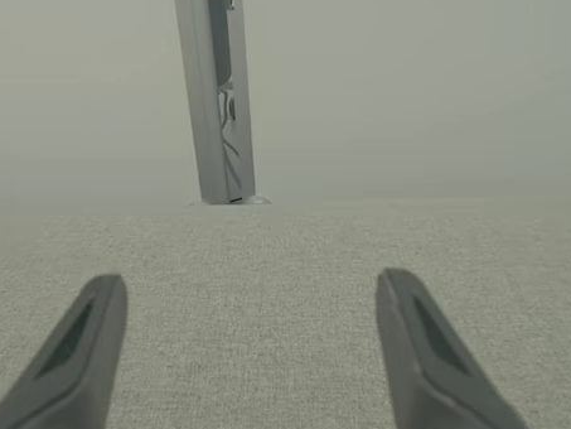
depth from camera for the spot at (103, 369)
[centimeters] I'd say 8.6 centimeters.
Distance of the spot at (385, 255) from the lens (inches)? 15.1 inches, roughly.
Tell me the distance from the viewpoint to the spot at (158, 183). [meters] That's 0.776 meters.
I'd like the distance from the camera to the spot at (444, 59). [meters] It's about 0.698 meters away.
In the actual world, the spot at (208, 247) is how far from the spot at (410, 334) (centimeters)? The distance is about 31.8 centimeters.
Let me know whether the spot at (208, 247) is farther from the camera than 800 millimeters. Nope.
